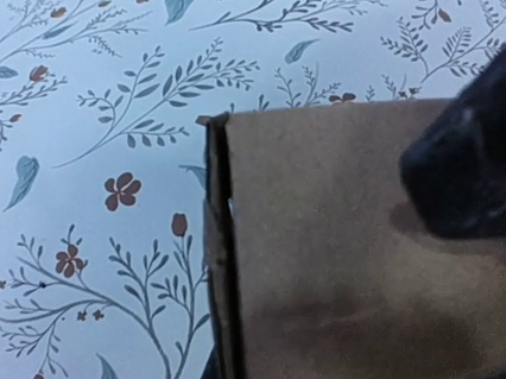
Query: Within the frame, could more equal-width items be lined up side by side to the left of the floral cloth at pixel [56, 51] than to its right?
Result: no
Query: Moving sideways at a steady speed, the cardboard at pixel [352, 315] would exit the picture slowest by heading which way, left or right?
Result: left
